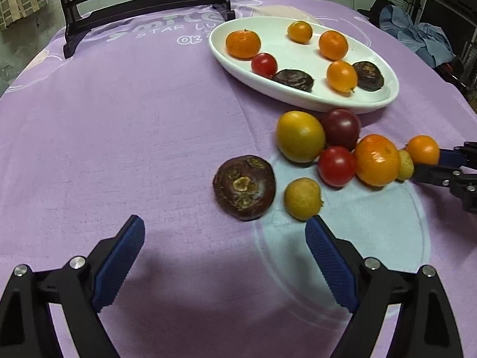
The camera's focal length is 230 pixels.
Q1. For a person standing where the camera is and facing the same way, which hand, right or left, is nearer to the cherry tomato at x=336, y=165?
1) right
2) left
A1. 1)

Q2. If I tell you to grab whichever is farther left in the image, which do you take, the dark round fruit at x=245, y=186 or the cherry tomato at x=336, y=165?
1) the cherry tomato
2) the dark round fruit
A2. 2)

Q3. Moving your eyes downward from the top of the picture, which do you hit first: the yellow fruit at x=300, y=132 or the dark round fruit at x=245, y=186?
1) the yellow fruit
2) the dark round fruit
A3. 1)

